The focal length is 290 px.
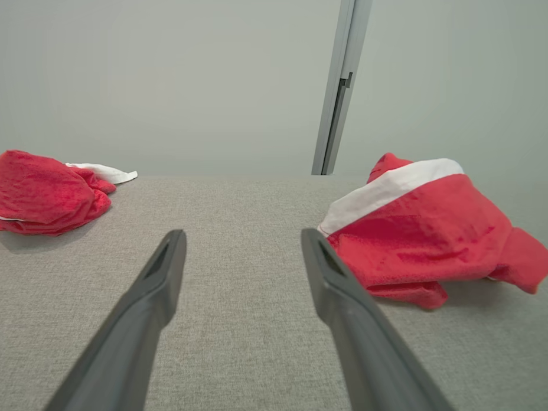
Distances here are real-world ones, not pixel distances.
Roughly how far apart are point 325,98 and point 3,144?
74.0 centimetres

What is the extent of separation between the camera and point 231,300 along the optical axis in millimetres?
234

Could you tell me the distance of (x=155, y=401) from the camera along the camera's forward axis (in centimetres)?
16.9

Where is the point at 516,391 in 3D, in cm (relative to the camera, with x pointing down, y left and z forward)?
(12.4, -16.2, 20.1)

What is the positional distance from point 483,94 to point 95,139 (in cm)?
94.0

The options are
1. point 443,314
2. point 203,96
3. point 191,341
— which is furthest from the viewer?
point 203,96

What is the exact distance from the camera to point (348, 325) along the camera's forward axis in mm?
71

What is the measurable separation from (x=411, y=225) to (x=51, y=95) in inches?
27.62

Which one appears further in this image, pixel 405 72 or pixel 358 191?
pixel 405 72

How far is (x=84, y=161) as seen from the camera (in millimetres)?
641

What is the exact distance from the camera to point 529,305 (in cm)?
26.5

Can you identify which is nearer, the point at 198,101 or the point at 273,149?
the point at 198,101

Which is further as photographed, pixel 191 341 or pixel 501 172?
pixel 501 172

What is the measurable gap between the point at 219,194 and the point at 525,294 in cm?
33.4

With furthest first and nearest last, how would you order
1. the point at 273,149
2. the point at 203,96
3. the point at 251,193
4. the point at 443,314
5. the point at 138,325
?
the point at 273,149 → the point at 203,96 → the point at 251,193 → the point at 443,314 → the point at 138,325

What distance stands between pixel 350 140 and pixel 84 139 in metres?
0.639

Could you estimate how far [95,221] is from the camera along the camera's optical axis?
1.014ft

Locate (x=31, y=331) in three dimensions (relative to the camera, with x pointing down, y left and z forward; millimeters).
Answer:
(91, 174, 193)

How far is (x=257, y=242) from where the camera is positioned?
29.7 centimetres

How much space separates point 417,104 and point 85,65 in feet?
2.478

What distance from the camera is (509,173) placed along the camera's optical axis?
2.921ft

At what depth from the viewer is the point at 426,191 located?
238 millimetres

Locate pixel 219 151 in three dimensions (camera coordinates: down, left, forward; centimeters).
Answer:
(-13.0, 13.3, 69.4)
